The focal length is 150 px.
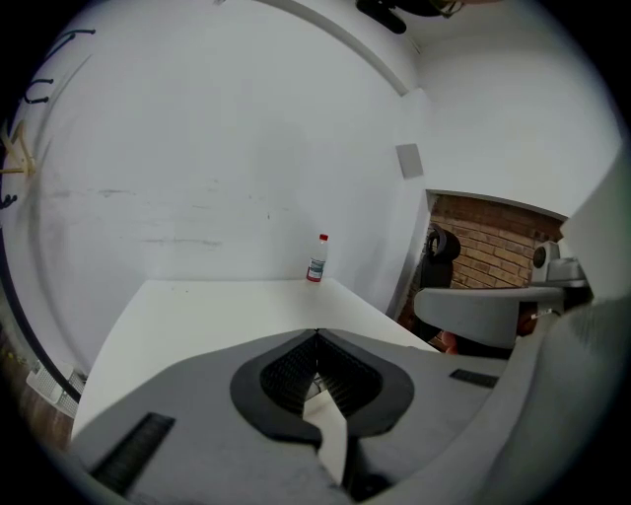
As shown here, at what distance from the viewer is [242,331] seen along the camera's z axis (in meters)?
0.309

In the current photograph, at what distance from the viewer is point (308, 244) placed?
0.663m

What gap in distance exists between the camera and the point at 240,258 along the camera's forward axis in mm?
523

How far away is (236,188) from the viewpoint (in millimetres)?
451

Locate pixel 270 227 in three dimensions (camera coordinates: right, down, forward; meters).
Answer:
(-0.174, -0.094, 0.555)

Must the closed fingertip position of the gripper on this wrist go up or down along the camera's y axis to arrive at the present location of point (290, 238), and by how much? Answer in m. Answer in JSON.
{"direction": "up", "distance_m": 0.110}

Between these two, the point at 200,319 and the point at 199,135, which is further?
the point at 199,135

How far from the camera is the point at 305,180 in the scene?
22.48 inches

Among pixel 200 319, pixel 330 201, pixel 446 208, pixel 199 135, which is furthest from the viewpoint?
pixel 446 208

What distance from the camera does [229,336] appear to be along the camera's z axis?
28.3 cm

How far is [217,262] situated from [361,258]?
0.757 m

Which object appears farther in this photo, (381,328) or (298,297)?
(298,297)

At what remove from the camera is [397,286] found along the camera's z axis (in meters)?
0.957

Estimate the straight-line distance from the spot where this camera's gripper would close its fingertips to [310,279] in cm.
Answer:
49.7

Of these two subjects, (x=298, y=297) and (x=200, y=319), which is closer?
(x=200, y=319)

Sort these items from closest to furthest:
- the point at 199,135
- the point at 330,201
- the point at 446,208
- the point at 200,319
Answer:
1. the point at 200,319
2. the point at 199,135
3. the point at 330,201
4. the point at 446,208

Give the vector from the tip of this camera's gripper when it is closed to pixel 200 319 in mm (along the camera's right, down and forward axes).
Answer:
(-298, 116, 190)

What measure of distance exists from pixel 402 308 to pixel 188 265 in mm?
1376

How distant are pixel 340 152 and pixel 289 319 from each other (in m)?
0.720

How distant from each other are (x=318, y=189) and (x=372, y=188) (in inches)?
14.35

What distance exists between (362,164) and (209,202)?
0.725 meters

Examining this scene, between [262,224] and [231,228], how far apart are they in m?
0.115

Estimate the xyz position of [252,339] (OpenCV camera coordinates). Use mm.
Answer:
(-144, 202, 297)

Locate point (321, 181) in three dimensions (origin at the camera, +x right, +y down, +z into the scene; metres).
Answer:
(0.026, -0.304, 0.612)

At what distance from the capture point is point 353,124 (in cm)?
60.5

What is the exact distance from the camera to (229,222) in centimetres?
47.0

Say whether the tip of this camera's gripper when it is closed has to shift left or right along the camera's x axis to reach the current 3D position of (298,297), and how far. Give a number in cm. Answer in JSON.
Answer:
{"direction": "left", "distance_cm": 7.3}
